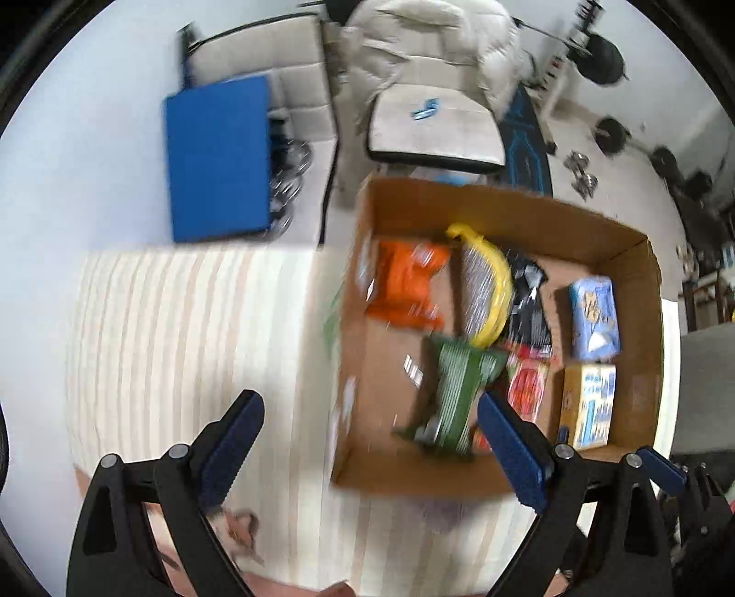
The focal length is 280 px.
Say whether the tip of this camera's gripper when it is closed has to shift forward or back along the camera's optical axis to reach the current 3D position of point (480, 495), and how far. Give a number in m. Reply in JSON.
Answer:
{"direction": "forward", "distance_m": 0.030}

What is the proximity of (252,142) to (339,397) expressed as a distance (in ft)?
2.06

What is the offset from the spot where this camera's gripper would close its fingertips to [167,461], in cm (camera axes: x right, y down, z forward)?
(-5.9, 1.0, -7.2)

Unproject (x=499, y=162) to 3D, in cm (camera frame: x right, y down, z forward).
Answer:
(37.9, -43.1, 67.6)

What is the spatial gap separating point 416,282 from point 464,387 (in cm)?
10.2

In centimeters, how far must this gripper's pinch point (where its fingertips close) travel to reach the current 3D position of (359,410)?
15.6

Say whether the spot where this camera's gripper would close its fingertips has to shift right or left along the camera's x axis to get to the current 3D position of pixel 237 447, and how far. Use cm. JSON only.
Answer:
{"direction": "left", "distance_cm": 4.6}

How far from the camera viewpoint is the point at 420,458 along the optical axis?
9.60 inches

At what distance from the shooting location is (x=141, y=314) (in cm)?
31.3

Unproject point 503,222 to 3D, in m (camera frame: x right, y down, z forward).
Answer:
(0.133, -0.087, 0.247)

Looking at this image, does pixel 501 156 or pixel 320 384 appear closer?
pixel 320 384

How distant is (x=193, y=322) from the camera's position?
1.009 ft

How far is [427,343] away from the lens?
0.929ft

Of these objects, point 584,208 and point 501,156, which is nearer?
point 584,208

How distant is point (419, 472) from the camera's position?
20.7 cm

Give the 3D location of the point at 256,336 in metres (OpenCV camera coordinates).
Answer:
(-0.128, 0.029, 0.302)

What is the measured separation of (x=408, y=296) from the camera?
0.25m

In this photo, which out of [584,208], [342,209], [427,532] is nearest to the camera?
[584,208]

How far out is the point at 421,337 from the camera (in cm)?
28.4

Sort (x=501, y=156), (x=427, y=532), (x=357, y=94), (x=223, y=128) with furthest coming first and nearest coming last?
1. (x=357, y=94)
2. (x=501, y=156)
3. (x=223, y=128)
4. (x=427, y=532)

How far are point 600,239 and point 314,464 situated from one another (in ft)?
1.33

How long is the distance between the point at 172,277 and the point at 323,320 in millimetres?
230

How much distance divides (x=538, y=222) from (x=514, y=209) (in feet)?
0.12

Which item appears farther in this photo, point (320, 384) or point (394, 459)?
point (320, 384)

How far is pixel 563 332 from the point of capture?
0.27m

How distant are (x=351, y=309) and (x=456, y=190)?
13.2 centimetres

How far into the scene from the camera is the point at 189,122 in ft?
1.53
